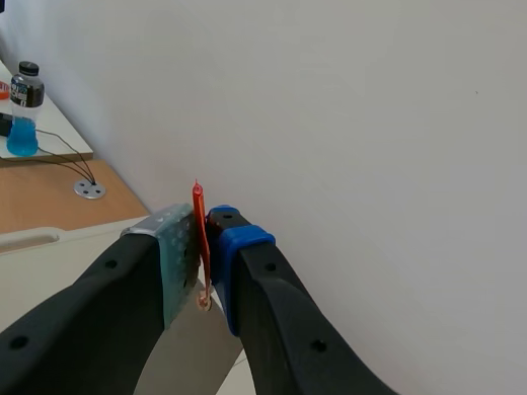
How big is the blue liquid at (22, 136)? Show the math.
Actual size ≈ 9.1 cm
Edge pixels: (21, 155), (25, 118)
Size in the image = √((25 − 21)² + (155 − 118)²) = 37 px
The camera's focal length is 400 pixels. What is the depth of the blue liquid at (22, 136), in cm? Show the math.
Depth = focal length × actual size / size in the image = 400 × 9.1 / 37 = 98.4 cm
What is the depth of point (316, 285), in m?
0.676
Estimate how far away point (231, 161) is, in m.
0.762
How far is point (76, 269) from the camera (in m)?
0.493
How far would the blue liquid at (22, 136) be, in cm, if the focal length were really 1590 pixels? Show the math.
Depth = focal length × actual size / size in the image = 1590 × 9.1 / 37 = 391.1 cm
